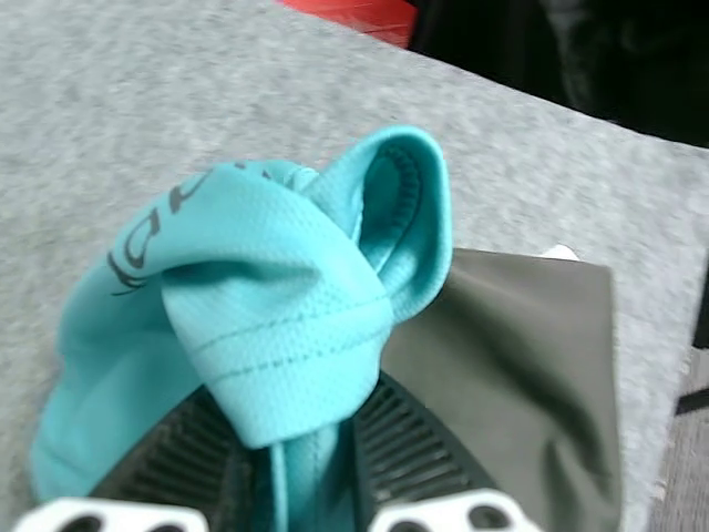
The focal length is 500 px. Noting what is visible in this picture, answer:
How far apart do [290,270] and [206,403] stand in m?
0.032

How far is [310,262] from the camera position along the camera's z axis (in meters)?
0.097

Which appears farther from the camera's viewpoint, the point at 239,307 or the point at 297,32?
the point at 297,32

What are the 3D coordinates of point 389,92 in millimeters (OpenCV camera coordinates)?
(16, -110, 316)

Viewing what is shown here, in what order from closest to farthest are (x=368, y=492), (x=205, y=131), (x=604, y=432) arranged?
(x=368, y=492)
(x=604, y=432)
(x=205, y=131)

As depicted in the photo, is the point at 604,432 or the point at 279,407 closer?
the point at 279,407

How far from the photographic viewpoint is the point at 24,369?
0.256 metres

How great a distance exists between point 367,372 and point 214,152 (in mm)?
236

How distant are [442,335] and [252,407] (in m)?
0.169

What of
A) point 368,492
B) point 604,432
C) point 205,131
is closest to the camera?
point 368,492

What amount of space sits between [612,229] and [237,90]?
24.1 centimetres

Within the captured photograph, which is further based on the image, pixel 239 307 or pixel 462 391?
pixel 462 391

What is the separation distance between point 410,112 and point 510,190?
0.078 m

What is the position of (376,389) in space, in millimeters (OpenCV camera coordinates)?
(3, 27, 110)

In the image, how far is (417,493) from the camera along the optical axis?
8.2cm

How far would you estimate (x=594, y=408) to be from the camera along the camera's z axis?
0.792ft

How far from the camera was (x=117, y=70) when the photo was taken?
1.055ft

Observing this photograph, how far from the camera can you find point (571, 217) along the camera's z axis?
0.290 m

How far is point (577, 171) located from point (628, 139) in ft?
0.133

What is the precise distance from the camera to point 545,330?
0.249 metres

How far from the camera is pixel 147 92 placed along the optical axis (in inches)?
12.43

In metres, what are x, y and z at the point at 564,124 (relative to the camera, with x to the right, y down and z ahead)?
(0.124, -0.088, 0.310)

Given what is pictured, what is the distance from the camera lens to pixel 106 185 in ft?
0.965
